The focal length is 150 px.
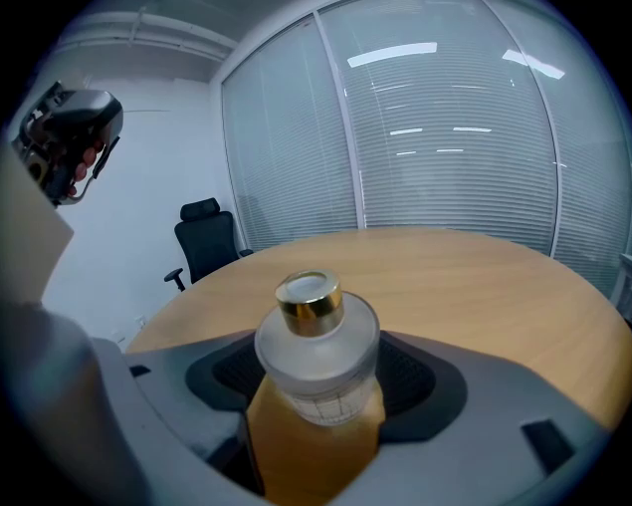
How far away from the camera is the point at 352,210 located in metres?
0.779

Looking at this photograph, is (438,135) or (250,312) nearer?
(250,312)

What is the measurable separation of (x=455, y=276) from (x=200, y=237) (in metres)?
1.537

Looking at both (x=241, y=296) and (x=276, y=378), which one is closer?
(x=276, y=378)

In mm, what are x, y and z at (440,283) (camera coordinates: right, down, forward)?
(200, 48, 197)

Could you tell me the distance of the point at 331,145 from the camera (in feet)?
2.293

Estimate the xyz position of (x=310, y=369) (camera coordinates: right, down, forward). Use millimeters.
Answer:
(-3, 55, 61)

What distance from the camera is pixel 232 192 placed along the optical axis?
3.963ft

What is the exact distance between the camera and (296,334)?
0.229 ft

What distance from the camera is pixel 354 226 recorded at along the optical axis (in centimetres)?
80.4

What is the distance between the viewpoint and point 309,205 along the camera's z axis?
0.898 meters

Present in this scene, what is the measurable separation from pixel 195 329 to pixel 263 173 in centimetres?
107.5

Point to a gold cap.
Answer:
[310,299]

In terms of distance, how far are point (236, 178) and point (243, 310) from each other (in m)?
1.311

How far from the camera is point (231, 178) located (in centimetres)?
117.2

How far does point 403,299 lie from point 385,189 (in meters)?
0.637

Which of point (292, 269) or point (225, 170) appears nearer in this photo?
point (292, 269)

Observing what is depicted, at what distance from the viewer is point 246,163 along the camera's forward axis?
40.59 inches
